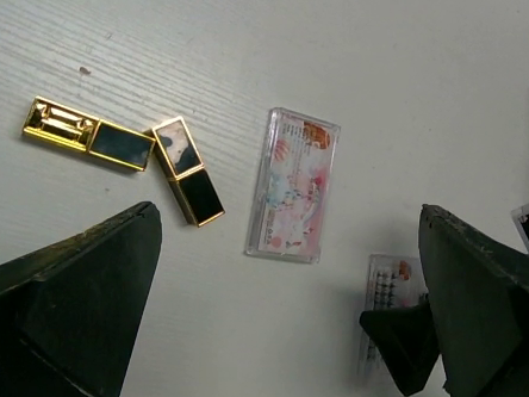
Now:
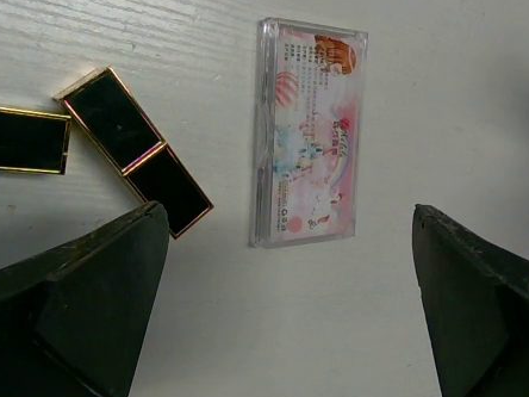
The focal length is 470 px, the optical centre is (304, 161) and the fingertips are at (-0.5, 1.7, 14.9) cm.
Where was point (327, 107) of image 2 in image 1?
[307, 168]
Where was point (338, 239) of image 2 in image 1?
[306, 262]
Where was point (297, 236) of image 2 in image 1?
[277, 250]
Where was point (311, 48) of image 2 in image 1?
[301, 129]
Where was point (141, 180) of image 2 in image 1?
[184, 184]
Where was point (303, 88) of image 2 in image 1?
[292, 153]
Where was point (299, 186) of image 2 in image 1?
[282, 216]
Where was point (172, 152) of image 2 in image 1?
[206, 172]
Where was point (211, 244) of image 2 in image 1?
[218, 246]
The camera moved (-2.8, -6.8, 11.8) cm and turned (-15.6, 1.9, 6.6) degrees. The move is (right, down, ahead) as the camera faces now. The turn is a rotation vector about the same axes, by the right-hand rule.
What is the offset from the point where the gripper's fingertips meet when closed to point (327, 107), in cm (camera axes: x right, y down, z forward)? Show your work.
Match in image 1: (307, 168)
Lens distortion: small
With the camera's turn undone = (307, 168) rotated by (15.6, -1.9, -6.6) degrees = (284, 38)
Disparity in y = 38 − 107 = -69 px
Pixels from centre = 38 − 161 = -123 px
Depth = (focal length × move down − pixels from centre × move ahead) ÷ disparity = (470 × (-6.8) − (-123) × 11.8) ÷ (-69) = (-3196 − (-1451.4)) ÷ (-69) = -1744.6 ÷ (-69) = 25.3 cm
Right of the camera = (x − centre x) × depth ÷ focal length = (327 − 304) × 25.3 ÷ 470 = 1.2 cm
Down from the camera = (y − centre y) × depth ÷ focal length = (107 − 161) × 25.3 ÷ 470 = -2.9 cm
From the fingertips = (right, down, depth) − fingertips = (1.2, -2.9, 25.3) − (-0.5, 1.7, 14.9) = (1.7, -4.6, 10.4) cm
Is that point where the fingertips would close? no
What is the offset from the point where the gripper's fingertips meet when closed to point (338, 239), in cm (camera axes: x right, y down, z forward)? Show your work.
Match in image 1: (306, 262)
Lens distortion: small
With the camera's turn undone = (306, 262) rotated by (15.6, -1.9, -6.6) degrees = (295, 133)
Disparity in y = 133 − 239 = -106 px
Pixels from centre = 133 − 161 = -28 px
Depth = (focal length × move down − pixels from centre × move ahead) ÷ disparity = (470 × (-6.8) − (-28) × 11.8) ÷ (-106) = (-3196 − (-330.4)) ÷ (-106) = -2865.6 ÷ (-106) = 27.0 cm
Right of the camera = (x − centre x) × depth ÷ focal length = (338 − 304) × 27.0 ÷ 470 = 2.0 cm
Down from the camera = (y − centre y) × depth ÷ focal length = (239 − 161) × 27.0 ÷ 470 = 4.5 cm
From the fingertips = (right, down, depth) − fingertips = (2.0, 4.5, 27.0) − (-0.5, 1.7, 14.9) = (2.5, 2.8, 12.1) cm
Is that point where the fingertips would close? no
